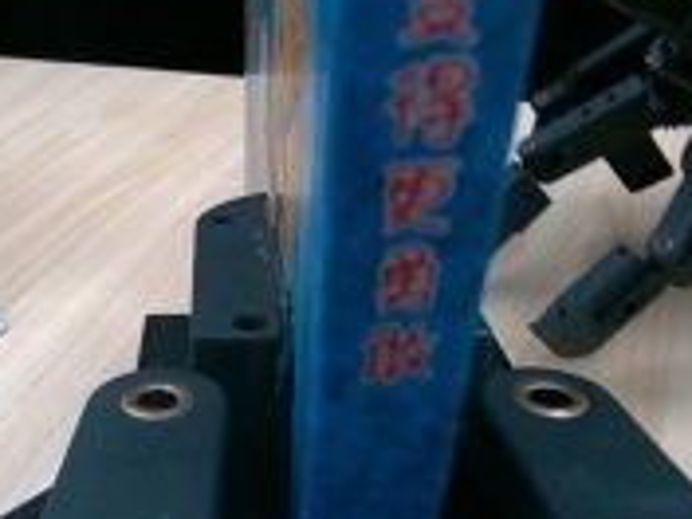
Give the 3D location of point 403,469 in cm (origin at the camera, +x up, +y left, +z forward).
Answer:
(-1.6, -0.4, 6.7)

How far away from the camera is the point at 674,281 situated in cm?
28.4

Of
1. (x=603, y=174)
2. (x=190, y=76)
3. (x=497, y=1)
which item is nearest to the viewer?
(x=497, y=1)

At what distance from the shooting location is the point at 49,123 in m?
0.51

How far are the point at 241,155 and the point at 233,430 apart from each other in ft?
1.28

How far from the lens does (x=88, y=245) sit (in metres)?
0.39

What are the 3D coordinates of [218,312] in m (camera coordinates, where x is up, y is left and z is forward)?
(-0.006, 0.014, 0.090)

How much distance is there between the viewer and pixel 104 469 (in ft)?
0.22

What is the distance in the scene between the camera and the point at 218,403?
0.08 m

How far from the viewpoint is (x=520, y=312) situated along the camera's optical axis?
34.7 centimetres

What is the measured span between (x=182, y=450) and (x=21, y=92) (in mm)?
548

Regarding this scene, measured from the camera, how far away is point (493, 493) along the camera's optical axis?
0.08 meters

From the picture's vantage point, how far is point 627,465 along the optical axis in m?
0.07

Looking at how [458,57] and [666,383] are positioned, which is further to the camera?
[666,383]

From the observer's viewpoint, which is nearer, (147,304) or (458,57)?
(458,57)

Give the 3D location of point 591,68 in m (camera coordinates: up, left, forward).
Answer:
(0.073, -0.093, 0.343)

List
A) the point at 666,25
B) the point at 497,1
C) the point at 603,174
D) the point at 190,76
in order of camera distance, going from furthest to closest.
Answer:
the point at 190,76
the point at 603,174
the point at 666,25
the point at 497,1

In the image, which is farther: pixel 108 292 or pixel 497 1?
pixel 108 292

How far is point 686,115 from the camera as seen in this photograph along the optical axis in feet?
0.99

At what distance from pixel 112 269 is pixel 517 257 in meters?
0.18

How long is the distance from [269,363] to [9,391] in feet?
0.82

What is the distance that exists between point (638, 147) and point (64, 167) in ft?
0.96

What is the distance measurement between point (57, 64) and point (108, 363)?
0.36 metres
